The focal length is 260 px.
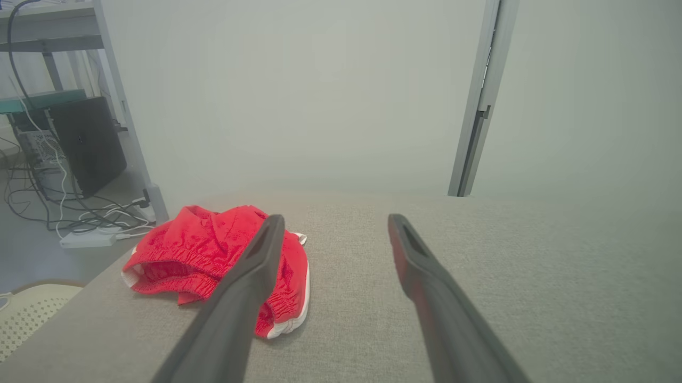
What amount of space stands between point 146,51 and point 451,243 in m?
0.839

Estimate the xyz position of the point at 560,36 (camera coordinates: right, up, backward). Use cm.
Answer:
(50.7, 39.0, -57.3)

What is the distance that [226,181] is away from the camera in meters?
0.795

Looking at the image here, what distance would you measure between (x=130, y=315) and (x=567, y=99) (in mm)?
932

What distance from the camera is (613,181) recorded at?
0.703 m

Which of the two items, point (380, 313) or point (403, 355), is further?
point (380, 313)

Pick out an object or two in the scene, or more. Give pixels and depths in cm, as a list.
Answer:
- garment (202, 250): 25.1 cm

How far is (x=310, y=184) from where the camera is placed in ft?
2.529

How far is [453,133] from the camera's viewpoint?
2.255 feet

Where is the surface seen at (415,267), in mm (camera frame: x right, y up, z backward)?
(22, -18, -76)

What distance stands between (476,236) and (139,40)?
87.8 cm

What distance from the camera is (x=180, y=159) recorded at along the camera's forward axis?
0.774 meters

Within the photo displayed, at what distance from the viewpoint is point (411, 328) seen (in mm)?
222

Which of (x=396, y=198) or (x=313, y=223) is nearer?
(x=313, y=223)

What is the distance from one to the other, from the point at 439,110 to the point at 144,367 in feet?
2.365

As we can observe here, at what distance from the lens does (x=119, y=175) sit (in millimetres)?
1572

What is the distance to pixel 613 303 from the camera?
24.1 centimetres

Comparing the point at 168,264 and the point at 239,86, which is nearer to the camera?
the point at 168,264
